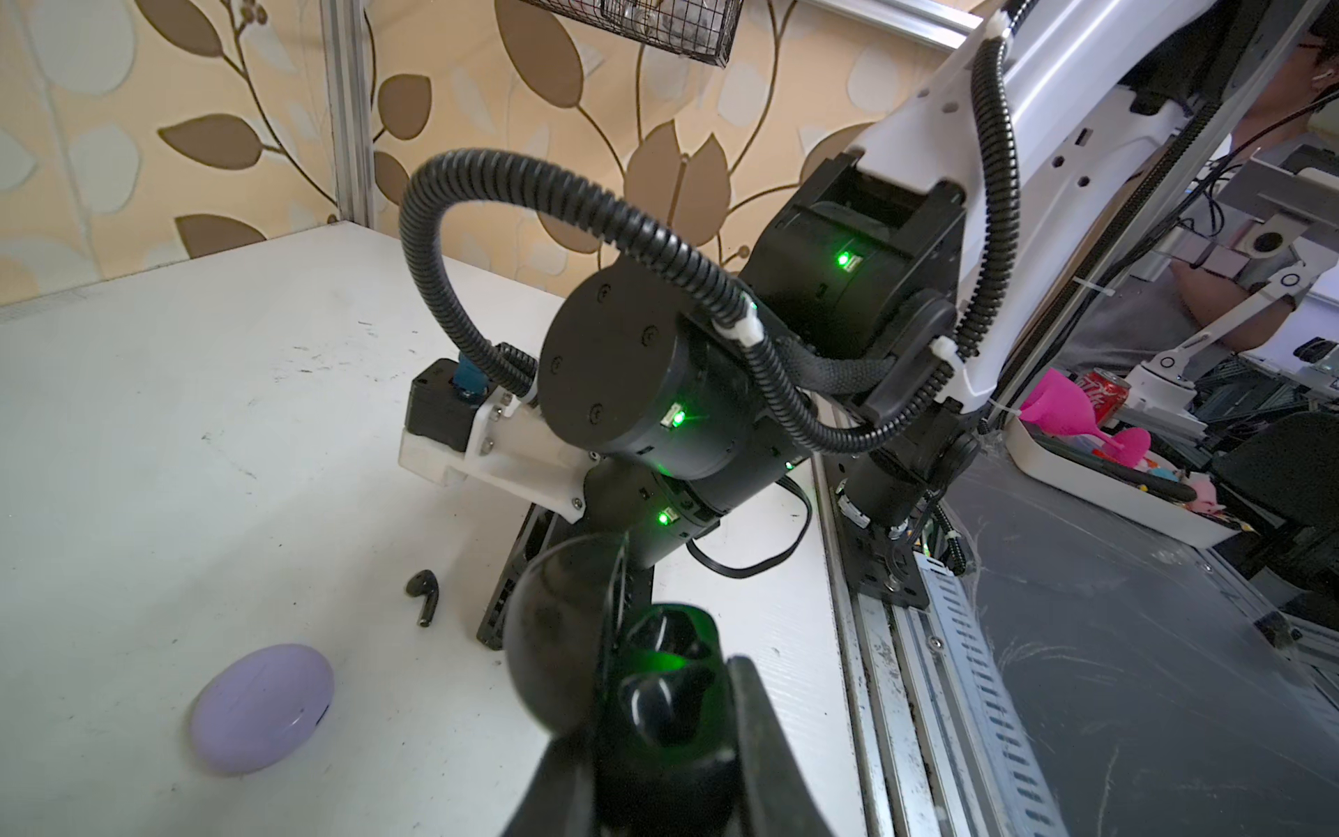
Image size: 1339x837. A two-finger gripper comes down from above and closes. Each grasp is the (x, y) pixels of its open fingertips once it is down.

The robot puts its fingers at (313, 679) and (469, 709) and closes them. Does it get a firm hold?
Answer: No

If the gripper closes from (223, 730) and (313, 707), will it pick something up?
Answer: No

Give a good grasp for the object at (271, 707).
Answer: [[162, 776], [358, 662]]

